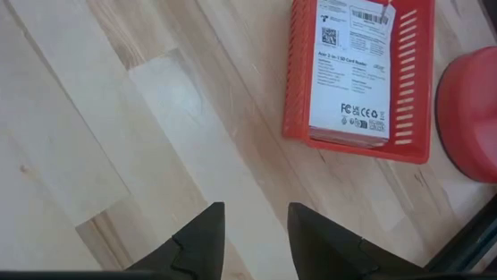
- How far forward must the end effector still travel before its fingertips draw even with the white card packet at pixel (353, 72), in cm?
= 14.7
- If I want the fingers aimed exactly at the red bin at pixel (422, 80), how do I shift them without going forward, in cm? Use signs: + is right and up.
= 14.4, 3.6
- how far forward must the claw go to be level with the red bin at pixel (422, 80)
Use cm.
= 14.5
- From the wrist camera, does the white card packet at pixel (353, 72) show up left or right of the gripper?
= right
- In the tool frame, what's the up-or-down component of the offset to the white card packet at pixel (353, 72) from the tool axis, in cm? Positive means up.
= 4.1
